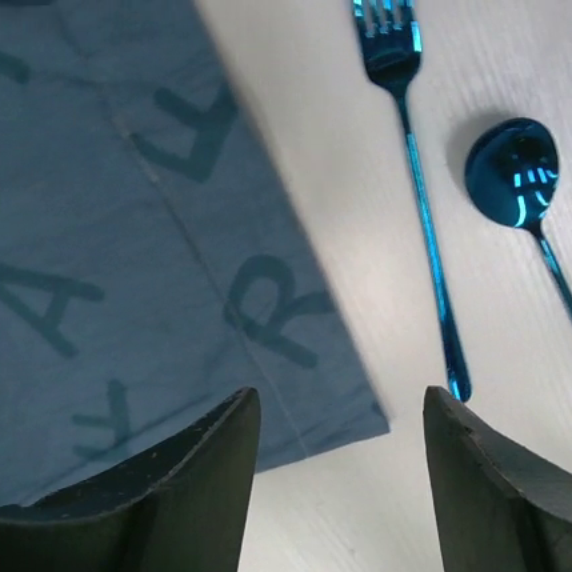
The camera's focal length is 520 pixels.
> If a detector's box slid from the fork at (387,26) onto the spoon at (511,166) by mistake, did it slide left or right?
Right.
> If you faced the camera, which of your ears, right or left, would be farther from the spoon at (511,166)?
Right.
> Is a small rightward camera yaw a good way to centre the fork at (387,26)?
Yes.
> Taking the top-left corner as the origin, which would have the maximum y pixel coordinate, the spoon at (511,166) or the fork at (387,26)?
The spoon.
